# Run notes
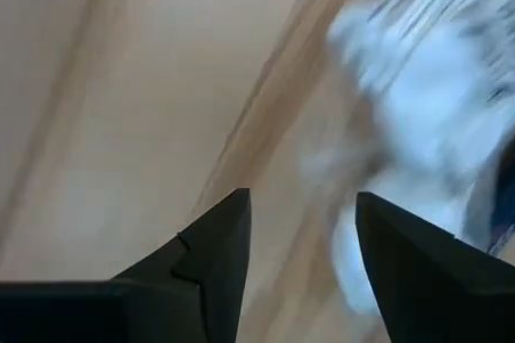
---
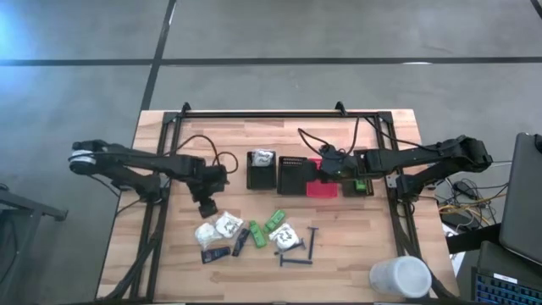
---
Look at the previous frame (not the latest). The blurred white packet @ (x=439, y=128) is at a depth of 16.6 centimetres.
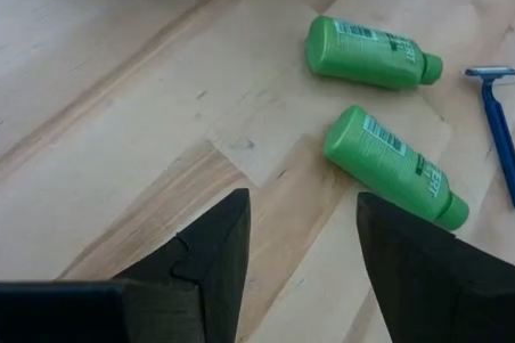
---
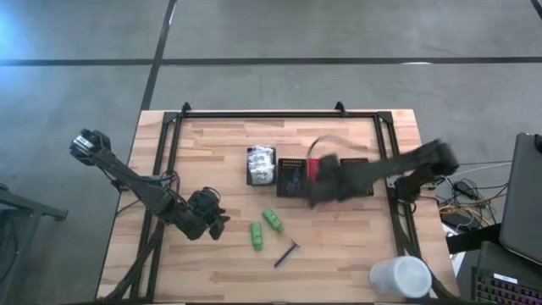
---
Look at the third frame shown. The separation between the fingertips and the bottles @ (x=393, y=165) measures 11.8 centimetres.
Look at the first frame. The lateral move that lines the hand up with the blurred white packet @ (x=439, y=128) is 6.6 centimetres right.
